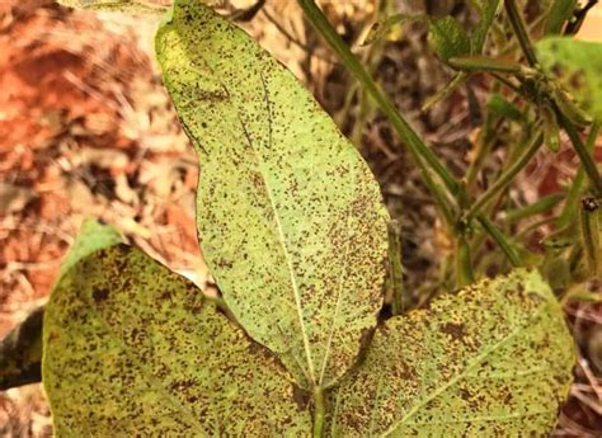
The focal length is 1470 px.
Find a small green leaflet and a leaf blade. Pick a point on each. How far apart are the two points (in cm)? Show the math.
Small green leaflet: at (156, 358), depth ≈ 33.8 cm
Leaf blade: at (465, 367), depth ≈ 34.9 cm
Gap in the image plane ≈ 7.2 cm
Depth gap = 34.9 − 33.8 = 1.1 cm
Distance = √(gap in the image plane² + depth gap²) = √(7.2² + 1.1²) = 7.3 cm
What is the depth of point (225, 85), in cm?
35.7
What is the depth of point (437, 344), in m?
0.35
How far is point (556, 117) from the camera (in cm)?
43.1
